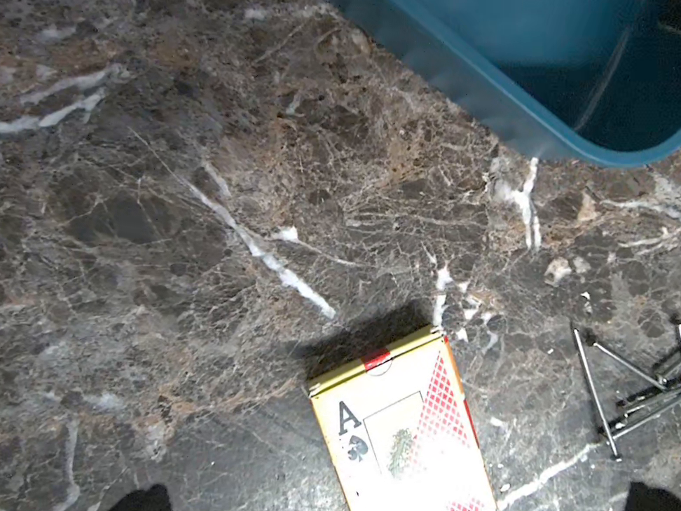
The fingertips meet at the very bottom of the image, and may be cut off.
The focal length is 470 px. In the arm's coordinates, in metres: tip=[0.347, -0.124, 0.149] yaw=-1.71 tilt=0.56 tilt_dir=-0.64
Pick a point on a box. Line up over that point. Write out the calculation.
Box: pixel (390, 405)
Where the gripper would land: (321, 368)
Offset right in the picture ≈ 0.029 m
Offset up in the picture ≈ -0.015 m
Picture right, in the arm's axes = (cos(yaw), sin(yaw)) = (cos(-1.71), sin(-1.71)) = (-0.139, -0.990)
Picture up, in the arm's axes = (-sin(yaw), cos(yaw)) = (0.990, -0.139)
Move = offset right × picture right + offset up × picture up = 0.029 × (-0.139, -0.990) + (-0.015) × (0.990, -0.139) = (-0.019, -0.027) m
Goal = tip + move = (0.347, -0.124) + (-0.019, -0.027) = (0.328, -0.151) m
Distance to move = √((-0.019)² + (-0.027)²) = 0.033 m
Already lined up (within 0.02 m)? 0.033 ≥ 0.02, so no
